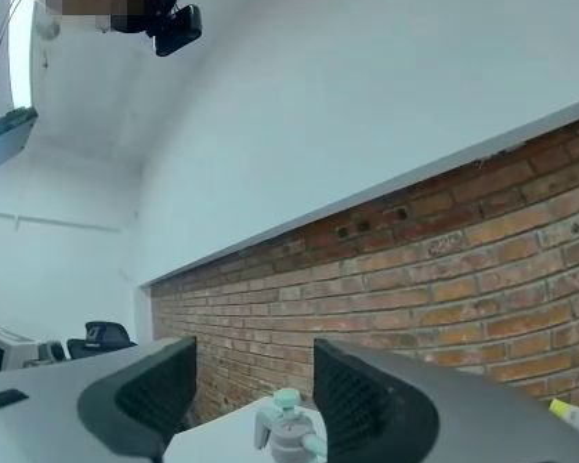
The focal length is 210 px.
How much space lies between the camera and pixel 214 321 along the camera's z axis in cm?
110.6

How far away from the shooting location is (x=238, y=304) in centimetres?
98.8

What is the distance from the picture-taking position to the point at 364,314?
606mm

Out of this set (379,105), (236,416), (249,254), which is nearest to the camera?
(379,105)

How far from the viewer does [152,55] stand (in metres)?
1.244

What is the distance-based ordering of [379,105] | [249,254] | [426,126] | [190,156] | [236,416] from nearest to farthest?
[426,126] → [379,105] → [236,416] → [249,254] → [190,156]

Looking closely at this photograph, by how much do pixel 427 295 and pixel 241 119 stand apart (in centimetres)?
101.0

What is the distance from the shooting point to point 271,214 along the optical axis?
71.3cm

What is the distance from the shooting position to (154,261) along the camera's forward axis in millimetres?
1554

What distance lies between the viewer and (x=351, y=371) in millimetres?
67

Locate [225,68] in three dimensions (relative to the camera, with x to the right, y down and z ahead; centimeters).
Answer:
(-37.8, -108.0, 113.5)

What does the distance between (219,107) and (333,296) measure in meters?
1.191

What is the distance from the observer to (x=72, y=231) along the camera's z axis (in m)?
1.633

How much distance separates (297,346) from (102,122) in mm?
2817

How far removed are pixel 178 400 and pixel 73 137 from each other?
3.190 m

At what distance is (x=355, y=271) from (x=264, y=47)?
114.9cm

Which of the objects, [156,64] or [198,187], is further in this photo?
[156,64]

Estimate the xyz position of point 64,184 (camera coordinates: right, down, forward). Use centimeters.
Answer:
(-270.1, -62.5, 164.6)

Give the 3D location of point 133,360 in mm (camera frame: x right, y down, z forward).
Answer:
(-53, 45, 53)

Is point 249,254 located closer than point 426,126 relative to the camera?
No

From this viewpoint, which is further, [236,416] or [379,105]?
[236,416]

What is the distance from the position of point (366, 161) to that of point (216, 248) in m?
0.717

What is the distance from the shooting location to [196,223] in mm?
1076
